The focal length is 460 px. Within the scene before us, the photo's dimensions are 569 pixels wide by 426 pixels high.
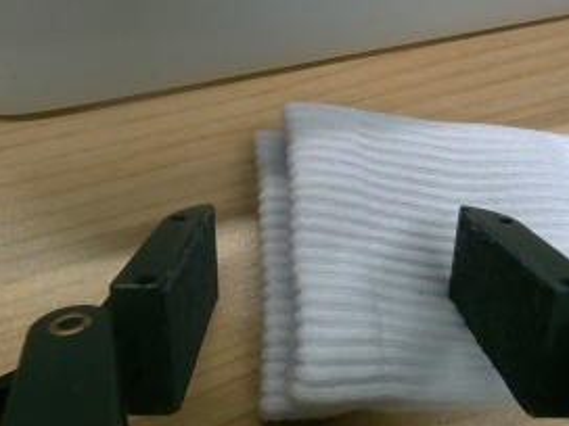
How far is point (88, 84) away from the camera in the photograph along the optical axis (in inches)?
5.99

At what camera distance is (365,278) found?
0.137 m

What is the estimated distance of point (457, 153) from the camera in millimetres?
162

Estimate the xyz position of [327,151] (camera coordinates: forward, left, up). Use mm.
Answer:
(153, -15, 21)

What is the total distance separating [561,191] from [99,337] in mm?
162

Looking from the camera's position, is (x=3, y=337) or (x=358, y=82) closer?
(x=3, y=337)

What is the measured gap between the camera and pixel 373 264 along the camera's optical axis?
0.460 ft

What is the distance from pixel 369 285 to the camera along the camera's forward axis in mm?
137

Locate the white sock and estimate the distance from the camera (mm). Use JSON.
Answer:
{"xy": [436, 274], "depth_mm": 132}

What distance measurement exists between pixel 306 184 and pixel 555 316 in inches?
3.35

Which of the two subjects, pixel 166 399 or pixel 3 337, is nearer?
pixel 166 399

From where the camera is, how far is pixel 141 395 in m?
0.079

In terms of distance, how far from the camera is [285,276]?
14.1 centimetres

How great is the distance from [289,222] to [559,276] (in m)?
0.084

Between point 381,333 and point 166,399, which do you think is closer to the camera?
point 166,399

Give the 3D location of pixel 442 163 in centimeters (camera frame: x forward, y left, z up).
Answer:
(16.0, -5.6, 1.7)

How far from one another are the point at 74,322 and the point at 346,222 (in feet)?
0.292

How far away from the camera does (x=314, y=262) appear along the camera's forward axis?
13.7cm
